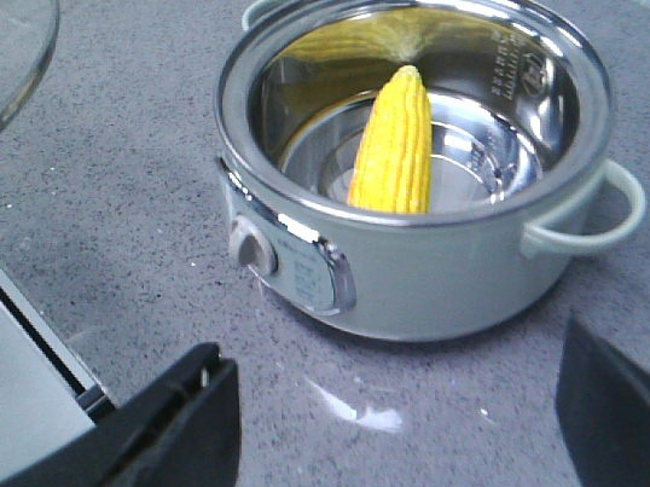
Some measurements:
Input: In the picture, would the corn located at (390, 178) be moved right or left to get to the pot located at (516, 81)? Return JSON.
Output: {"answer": "right"}
Input: In the image, should the corn move up or down to reach the pot located at (516, 81)? Return JSON.
Output: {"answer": "up"}
